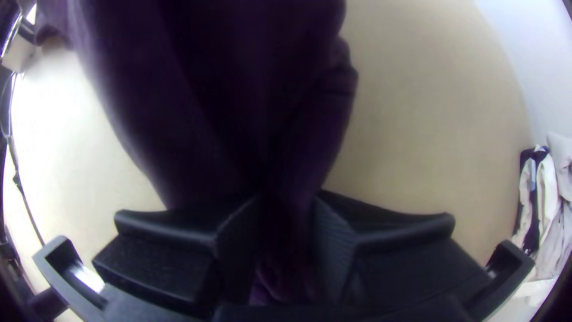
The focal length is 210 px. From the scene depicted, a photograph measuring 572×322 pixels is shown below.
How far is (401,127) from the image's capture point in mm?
123

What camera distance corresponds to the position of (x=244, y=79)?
0.102 metres

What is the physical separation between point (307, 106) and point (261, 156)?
0.114 feet

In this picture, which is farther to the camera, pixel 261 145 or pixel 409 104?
pixel 409 104

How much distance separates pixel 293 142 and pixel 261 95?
0.095ft

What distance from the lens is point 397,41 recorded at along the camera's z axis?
0.130 metres

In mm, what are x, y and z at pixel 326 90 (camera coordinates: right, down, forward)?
(22, -25, 109)

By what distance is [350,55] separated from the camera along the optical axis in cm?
12.1

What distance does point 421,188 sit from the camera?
4.82 inches

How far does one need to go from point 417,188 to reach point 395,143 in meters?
0.039

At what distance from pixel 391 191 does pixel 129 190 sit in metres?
0.165

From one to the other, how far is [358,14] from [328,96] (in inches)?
3.05

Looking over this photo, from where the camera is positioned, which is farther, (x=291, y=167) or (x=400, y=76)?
(x=400, y=76)

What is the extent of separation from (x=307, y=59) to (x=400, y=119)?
0.243 feet

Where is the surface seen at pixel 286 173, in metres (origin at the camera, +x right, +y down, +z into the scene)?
(0.000, 0.018, 0.098)

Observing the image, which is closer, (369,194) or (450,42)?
(369,194)

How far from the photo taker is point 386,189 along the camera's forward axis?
0.386 feet

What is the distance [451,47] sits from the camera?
0.473 feet

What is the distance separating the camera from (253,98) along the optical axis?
0.102 m

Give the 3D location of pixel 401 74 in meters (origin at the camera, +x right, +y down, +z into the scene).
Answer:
(0.083, -0.045, 0.127)

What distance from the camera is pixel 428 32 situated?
13.9 centimetres
